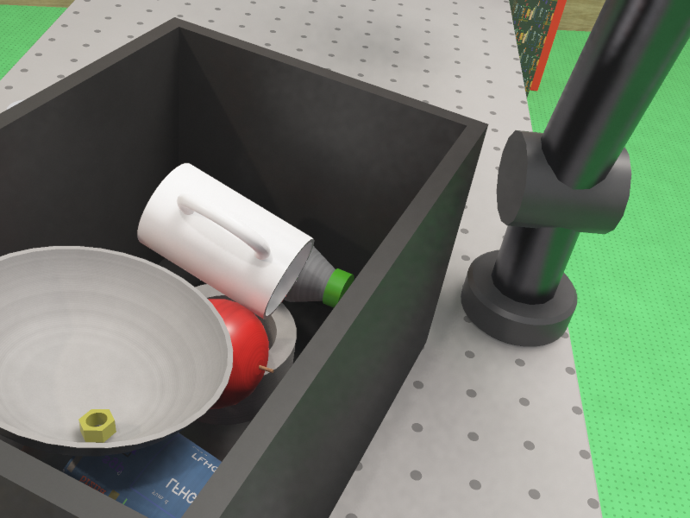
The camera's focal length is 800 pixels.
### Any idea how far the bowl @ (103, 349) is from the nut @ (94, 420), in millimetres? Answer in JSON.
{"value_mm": 60}

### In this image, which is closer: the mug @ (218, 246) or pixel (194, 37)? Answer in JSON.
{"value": "mug @ (218, 246)"}

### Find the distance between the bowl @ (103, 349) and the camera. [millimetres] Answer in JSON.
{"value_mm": 467}

